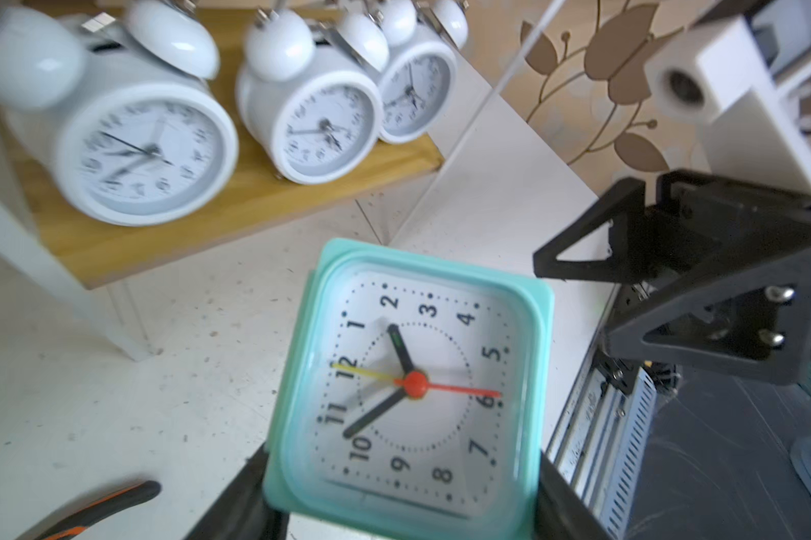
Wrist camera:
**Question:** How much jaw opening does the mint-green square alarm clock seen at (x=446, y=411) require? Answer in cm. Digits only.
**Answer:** 5.8

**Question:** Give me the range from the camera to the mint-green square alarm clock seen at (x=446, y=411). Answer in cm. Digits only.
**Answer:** 7.5

